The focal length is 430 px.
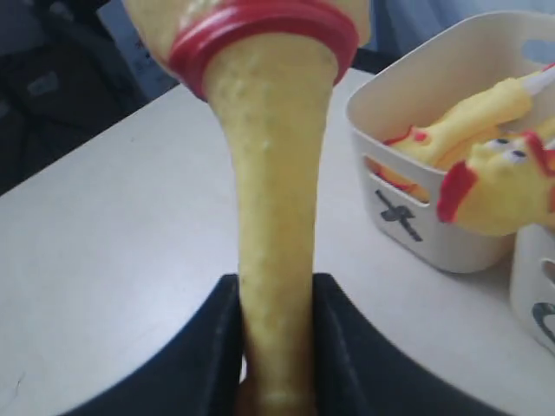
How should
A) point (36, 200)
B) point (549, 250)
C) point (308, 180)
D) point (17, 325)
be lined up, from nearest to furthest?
point (308, 180) → point (549, 250) → point (17, 325) → point (36, 200)

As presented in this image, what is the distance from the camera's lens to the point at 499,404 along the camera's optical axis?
334 mm

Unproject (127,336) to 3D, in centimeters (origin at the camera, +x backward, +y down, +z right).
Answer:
(-46.7, 15.9, -16.1)

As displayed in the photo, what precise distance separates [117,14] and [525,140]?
136.3 centimetres

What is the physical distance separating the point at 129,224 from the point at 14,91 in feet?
3.703

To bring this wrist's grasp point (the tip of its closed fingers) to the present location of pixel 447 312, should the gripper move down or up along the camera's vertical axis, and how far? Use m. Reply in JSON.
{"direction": "down", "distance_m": 0.081}

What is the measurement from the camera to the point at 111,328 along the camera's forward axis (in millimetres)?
481

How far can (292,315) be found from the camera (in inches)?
3.60

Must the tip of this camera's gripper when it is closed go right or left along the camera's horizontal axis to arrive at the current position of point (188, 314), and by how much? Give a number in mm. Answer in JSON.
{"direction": "left", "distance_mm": 95}

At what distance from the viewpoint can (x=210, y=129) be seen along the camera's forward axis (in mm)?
722

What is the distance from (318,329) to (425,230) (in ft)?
1.060

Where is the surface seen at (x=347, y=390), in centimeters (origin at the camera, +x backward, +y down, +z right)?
(-6.6, 3.1, 1.1)

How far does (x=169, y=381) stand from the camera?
0.065 m

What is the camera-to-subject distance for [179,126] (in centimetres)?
75.4

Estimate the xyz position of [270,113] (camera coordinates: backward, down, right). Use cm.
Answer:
(-9.4, -1.7, -0.1)

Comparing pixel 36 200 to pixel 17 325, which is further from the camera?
pixel 36 200

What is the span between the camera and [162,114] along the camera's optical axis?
801mm

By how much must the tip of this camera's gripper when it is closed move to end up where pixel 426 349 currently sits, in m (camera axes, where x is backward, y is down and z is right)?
(-0.256, 0.108, 0.132)

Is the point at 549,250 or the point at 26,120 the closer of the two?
the point at 549,250

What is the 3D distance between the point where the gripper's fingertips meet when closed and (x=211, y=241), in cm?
42.4

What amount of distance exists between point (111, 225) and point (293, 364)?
0.585m

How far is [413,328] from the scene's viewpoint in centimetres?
39.3

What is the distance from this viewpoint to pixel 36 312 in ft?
1.730

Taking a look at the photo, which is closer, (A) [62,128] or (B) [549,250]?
(B) [549,250]

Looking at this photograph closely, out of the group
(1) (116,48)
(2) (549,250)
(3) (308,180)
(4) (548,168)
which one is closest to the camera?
(3) (308,180)

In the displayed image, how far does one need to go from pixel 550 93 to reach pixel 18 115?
1.505 m

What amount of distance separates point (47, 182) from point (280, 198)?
29.52 inches
